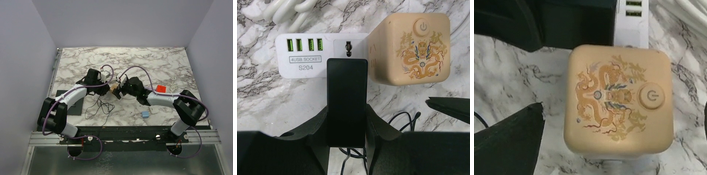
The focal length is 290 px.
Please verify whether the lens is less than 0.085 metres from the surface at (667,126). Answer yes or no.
no

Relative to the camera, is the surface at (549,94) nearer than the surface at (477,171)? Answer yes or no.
no

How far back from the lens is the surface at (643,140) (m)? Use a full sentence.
Along the camera's viewing axis, the surface at (643,140) is 0.146 metres out.

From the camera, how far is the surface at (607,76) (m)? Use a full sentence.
In camera coordinates, the surface at (607,76) has a depth of 0.153 metres.

